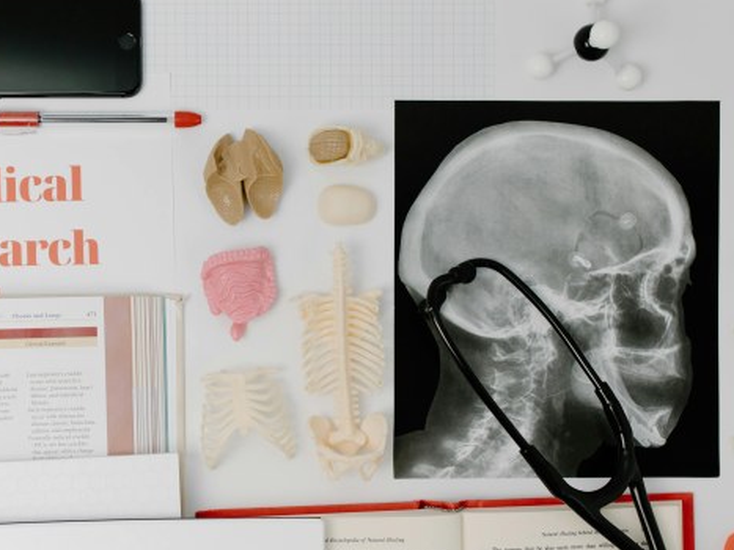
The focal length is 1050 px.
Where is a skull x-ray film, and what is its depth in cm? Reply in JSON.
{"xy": [585, 266], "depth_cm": 64.0}
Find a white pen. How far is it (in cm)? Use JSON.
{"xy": [60, 117], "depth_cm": 62.9}
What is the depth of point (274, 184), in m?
0.629
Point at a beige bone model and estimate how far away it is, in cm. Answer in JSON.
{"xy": [344, 370], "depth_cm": 62.6}
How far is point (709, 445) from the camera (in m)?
0.648
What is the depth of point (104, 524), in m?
0.620
